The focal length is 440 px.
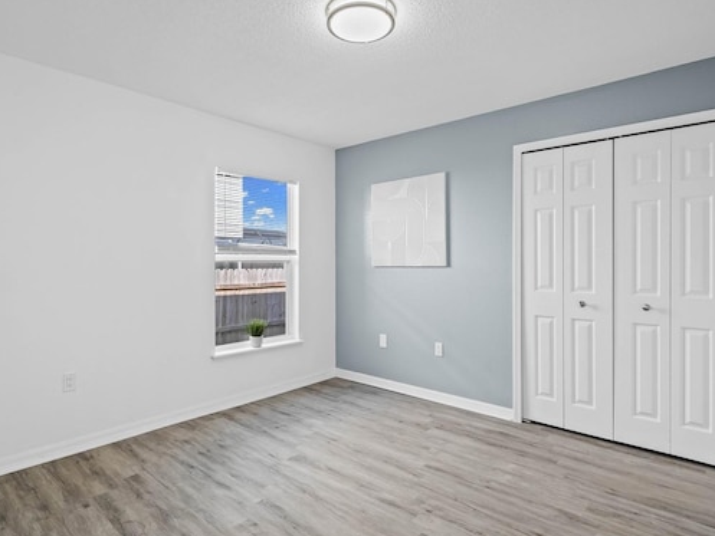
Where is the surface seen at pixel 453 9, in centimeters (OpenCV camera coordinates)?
(47, -128, 216)

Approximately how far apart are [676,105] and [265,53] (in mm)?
2613

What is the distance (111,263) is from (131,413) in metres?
1.11

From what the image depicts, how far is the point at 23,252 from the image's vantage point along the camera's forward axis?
8.77 feet

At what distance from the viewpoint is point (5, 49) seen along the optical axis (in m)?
2.53

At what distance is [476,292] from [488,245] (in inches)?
16.4

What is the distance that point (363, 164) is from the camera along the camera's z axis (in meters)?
4.59

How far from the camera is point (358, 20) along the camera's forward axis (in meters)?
2.11

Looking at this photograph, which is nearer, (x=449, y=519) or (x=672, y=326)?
(x=449, y=519)

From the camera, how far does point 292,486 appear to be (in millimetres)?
2481

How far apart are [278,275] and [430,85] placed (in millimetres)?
2319

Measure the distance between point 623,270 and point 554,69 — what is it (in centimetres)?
143

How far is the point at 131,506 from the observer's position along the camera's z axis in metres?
2.26

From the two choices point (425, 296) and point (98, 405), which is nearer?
point (98, 405)

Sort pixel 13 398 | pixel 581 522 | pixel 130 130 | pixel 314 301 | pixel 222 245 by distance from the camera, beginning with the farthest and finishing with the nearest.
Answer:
pixel 314 301 → pixel 222 245 → pixel 130 130 → pixel 13 398 → pixel 581 522

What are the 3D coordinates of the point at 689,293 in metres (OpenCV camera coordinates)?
(2.10, 0.16, 2.80)

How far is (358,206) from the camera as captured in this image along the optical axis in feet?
15.2

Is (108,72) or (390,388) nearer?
(108,72)

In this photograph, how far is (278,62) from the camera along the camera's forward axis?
272 centimetres

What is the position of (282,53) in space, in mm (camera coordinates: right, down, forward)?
(-449, -1280, 2607)

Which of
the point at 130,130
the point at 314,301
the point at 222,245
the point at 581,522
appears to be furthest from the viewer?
the point at 314,301

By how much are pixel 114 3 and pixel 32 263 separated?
164 centimetres

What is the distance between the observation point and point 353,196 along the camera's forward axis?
4.68 metres
